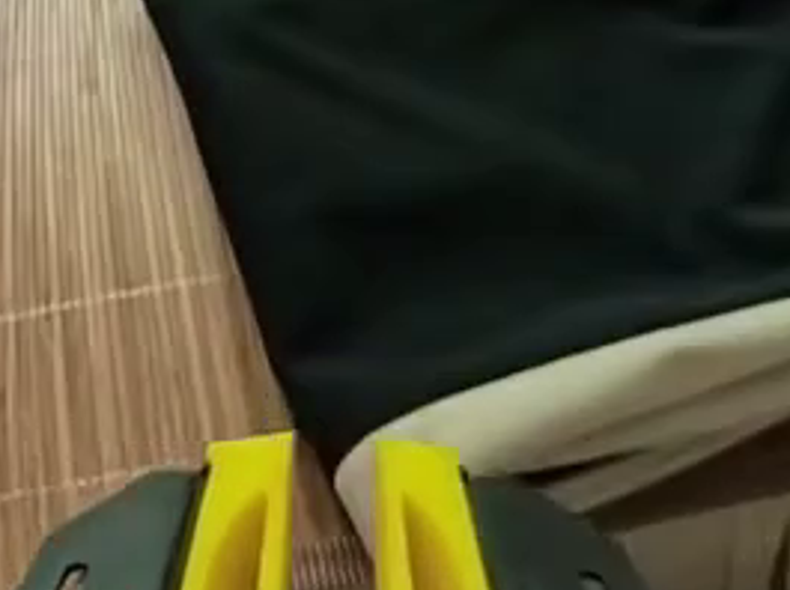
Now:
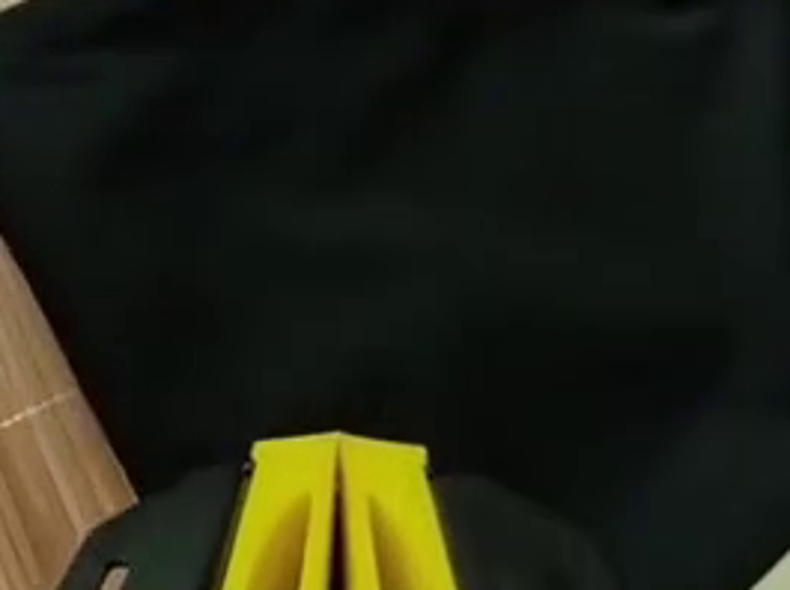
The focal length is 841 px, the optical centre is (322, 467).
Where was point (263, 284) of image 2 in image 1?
[324, 111]
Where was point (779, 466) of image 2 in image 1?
[669, 311]
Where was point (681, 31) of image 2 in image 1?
[700, 38]
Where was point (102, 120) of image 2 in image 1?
out of view
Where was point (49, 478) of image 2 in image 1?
[144, 198]
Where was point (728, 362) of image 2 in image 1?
[651, 241]
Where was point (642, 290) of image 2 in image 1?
[598, 182]
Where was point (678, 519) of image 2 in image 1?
[575, 320]
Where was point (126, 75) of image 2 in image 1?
out of view
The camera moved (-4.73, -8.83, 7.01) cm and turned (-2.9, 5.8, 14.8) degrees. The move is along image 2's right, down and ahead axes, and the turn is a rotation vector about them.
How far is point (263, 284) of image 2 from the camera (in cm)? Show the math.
Match in image 1: (324, 111)
Lens distortion: too large to triangulate
Depth ≈ 20.6 cm
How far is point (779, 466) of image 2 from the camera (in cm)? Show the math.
Match in image 1: (669, 311)
Lens distortion: too large to triangulate
Depth ≈ 19.6 cm
